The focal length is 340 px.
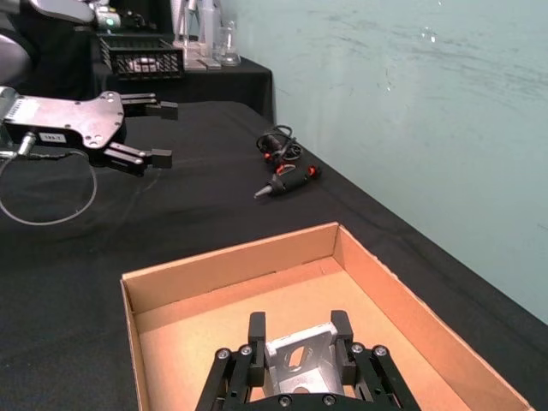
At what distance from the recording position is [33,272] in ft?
1.006

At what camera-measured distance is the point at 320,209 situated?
0.433 metres

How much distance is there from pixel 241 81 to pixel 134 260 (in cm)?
103.0

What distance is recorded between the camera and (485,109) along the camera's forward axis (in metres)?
0.575

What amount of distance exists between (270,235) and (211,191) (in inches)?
4.70

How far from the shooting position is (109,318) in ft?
0.886

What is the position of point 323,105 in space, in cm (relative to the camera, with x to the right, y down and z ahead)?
(15.0, -30.3, 101.3)

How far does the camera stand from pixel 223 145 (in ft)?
1.916

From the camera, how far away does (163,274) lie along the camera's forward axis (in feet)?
0.881

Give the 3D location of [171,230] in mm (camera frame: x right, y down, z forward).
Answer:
(-113, 27, 374)

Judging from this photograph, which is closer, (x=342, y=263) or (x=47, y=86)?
(x=342, y=263)

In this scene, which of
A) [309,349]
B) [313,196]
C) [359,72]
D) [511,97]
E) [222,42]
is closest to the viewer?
[309,349]

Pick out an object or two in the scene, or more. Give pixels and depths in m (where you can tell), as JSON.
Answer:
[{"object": "silver angle iron", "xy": [300, 359]}, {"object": "box floor", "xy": [214, 334], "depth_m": 0.263}]

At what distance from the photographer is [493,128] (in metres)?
0.571

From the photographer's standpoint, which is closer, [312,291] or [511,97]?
[312,291]

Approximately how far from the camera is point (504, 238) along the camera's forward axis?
588 mm

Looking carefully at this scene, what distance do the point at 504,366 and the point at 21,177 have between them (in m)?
0.574

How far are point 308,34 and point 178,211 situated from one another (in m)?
0.833
